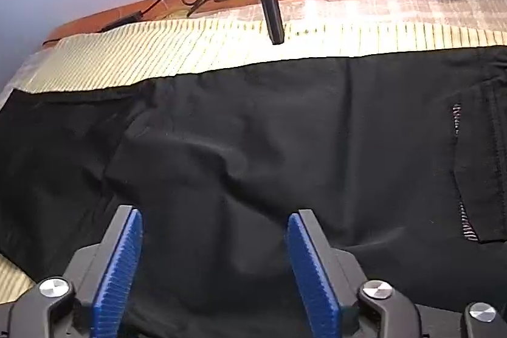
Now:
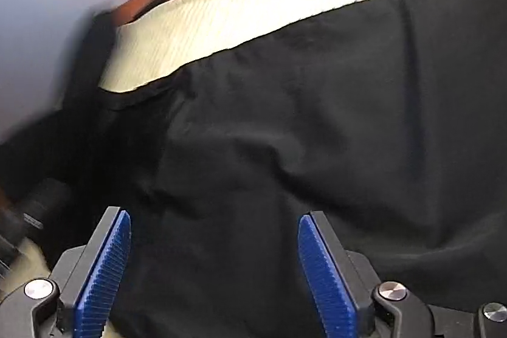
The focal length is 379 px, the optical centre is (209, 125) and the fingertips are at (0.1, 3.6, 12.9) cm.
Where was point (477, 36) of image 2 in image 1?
[402, 99]
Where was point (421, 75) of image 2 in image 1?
[352, 119]
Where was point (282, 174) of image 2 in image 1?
[226, 178]
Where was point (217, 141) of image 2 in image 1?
[170, 144]
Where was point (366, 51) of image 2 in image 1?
[311, 95]
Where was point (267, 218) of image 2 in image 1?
[208, 211]
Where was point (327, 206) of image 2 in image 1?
[258, 207]
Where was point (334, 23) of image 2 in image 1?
[288, 70]
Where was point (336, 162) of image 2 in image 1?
[274, 173]
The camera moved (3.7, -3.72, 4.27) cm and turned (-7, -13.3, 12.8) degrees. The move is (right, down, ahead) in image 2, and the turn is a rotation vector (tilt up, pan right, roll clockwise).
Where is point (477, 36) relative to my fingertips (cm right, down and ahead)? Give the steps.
Same point in image 1: (402, 99)
Lens distortion: too large to triangulate
Depth ≈ 18.1 cm
Right of the camera ≈ 16.2 cm
Down from the camera ≈ -5.4 cm
From the fingertips = (right, down, depth) − fingertips = (16.2, -5.4, 18.1) − (0.1, 3.6, 12.9) = (16.1, -9.0, 5.2) cm
If I closed now, would that point be between the fingertips? no
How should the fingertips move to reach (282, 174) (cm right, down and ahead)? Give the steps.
Same point in image 1: (226, 178)
Lens distortion: small
Without the rotation = (226, 178) rotated by (7, 13.3, -12.8) degrees = (322, 117)
Parallax in y = 117 − 174 = -57 px
Pixels from centre = 117 − 125 = -8 px
Depth = (focal length × move down − pixels from centre × move ahead) / parallax = (379 × (-3.72) − (-8) × 4.27) / (-57) = (-1409.88 − (-34.16)) / (-57) = -1375.72 / (-57) = 24.1 cm
Right of the camera ≈ 4.8 cm
Down from the camera ≈ 3.2 cm
From the fingertips = (right, down, depth) − fingertips = (4.8, 3.2, 24.1) − (0.1, 3.6, 12.9) = (4.7, -0.4, 11.2) cm
If I closed now, would that point be between the fingertips? no
